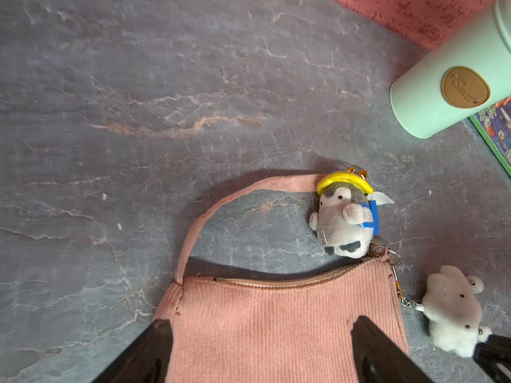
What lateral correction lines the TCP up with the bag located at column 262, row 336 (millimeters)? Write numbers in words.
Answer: Right by one millimetre
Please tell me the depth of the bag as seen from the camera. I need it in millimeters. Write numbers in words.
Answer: Two hundred twelve millimetres
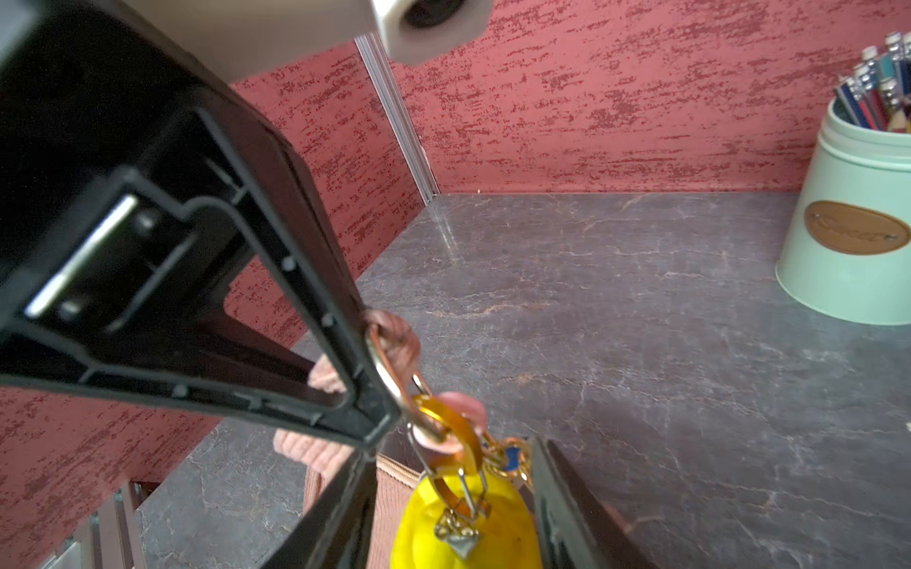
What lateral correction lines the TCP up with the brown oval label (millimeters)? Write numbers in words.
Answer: Right by three hundred millimetres
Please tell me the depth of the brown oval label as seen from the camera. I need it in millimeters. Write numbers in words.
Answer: Two hundred fifty-five millimetres
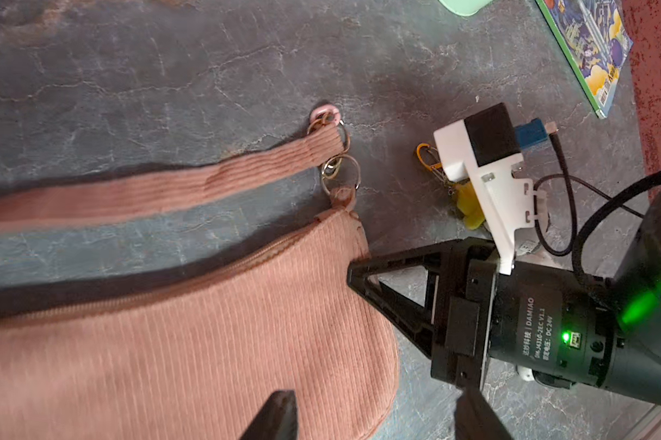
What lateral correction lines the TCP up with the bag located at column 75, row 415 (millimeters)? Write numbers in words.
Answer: Left by one hundred forty-four millimetres
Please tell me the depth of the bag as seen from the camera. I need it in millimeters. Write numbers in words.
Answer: One hundred seventy-seven millimetres
